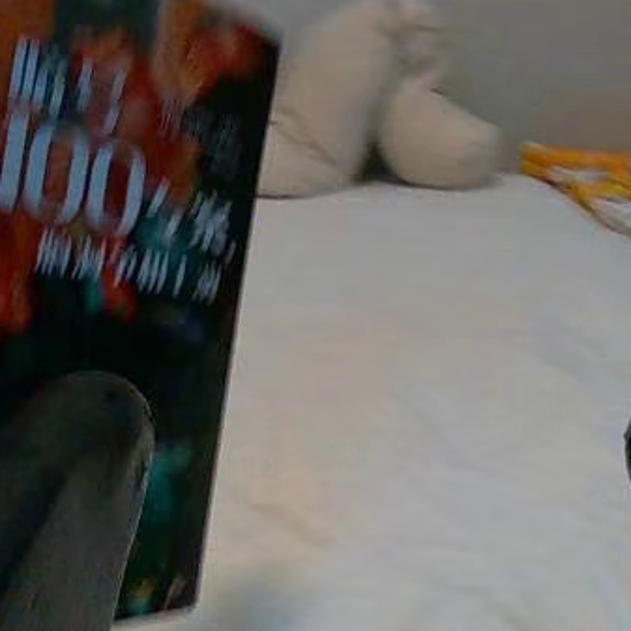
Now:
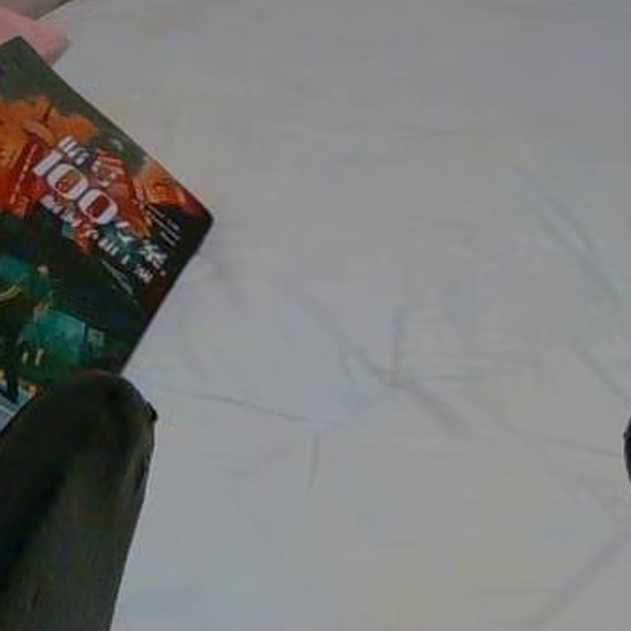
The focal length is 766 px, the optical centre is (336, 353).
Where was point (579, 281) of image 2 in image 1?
[417, 430]
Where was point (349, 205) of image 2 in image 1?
[237, 390]
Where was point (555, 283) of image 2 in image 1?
[398, 433]
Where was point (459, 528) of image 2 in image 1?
[320, 609]
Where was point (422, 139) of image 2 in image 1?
[297, 336]
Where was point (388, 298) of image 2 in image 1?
[268, 455]
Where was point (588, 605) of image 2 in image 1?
out of view
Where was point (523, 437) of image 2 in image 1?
[369, 542]
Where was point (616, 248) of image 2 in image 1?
[447, 403]
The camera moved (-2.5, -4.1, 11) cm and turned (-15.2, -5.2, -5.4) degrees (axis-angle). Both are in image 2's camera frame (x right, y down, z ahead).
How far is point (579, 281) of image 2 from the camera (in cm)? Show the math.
Match in image 1: (417, 430)
Lens distortion: small
Without the rotation = (417, 430) rotated by (15.2, 5.2, 5.4) degrees = (491, 236)
Shift in x = 491 − 579 = -88 px
Pixels from centre = 491 − 336 = 155 px
Depth = (focal length × move right − pixels from centre × move ahead) / shift = (766 × (-2.5) − 155 × 11) / (-88) = (-1915 − 1705) / (-88) = -3620 / (-88) = 41.1 cm
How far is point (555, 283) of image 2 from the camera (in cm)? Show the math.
Match in image 1: (398, 433)
Lens distortion: small
Without the rotation = (398, 433) rotated by (15.2, 5.2, 5.4) degrees = (471, 237)
Shift in x = 471 − 555 = -84 px
Pixels from centre = 471 − 336 = 135 px
Depth = (focal length × move right − pixels from centre × move ahead) / shift = (766 × (-2.5) − 135 × 11) / (-84) = (-1915 − 1485) / (-84) = -3400 / (-84) = 40.5 cm
